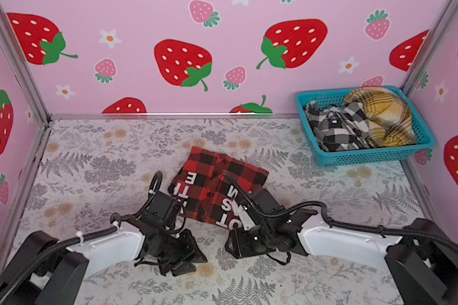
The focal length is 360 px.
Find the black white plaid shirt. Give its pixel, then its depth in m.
(344, 127), 1.072 m
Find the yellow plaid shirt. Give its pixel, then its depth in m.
(388, 119), 1.084 m
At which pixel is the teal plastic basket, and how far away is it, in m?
(424, 140), 1.063 m
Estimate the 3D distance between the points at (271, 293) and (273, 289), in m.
0.01
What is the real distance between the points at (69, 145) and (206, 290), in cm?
62.8
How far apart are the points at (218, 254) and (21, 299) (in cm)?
54.5
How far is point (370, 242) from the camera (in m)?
0.53
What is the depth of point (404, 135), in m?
1.05
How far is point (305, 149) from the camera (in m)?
1.15
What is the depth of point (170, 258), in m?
0.78
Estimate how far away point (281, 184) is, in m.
1.07
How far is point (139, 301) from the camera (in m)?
0.86
